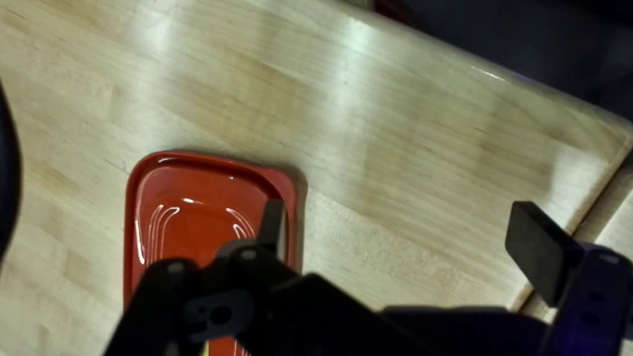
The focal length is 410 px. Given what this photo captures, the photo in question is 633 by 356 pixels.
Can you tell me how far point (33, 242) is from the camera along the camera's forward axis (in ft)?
1.045

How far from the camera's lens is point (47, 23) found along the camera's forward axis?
272mm

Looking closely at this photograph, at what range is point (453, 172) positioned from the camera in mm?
207

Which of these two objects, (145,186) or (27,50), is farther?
(27,50)

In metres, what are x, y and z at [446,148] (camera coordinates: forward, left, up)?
(0.205, -0.065, 0.015)

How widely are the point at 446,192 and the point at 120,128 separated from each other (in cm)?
20.7

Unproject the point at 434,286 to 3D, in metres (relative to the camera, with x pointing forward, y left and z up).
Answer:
(0.222, -0.064, -0.059)

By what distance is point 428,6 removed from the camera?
0.969 meters

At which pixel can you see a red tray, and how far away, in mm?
[198, 230], 252 mm

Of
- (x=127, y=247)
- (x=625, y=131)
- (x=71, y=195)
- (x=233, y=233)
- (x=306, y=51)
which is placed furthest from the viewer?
(x=71, y=195)

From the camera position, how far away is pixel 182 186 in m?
0.248

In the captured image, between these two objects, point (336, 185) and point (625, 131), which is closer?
point (625, 131)

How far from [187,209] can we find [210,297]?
150 millimetres

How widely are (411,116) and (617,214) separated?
10.4 centimetres

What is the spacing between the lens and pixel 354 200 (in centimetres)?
22.7

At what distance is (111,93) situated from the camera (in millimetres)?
267

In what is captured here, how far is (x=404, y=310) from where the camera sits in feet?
0.324

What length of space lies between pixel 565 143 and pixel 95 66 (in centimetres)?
27.5
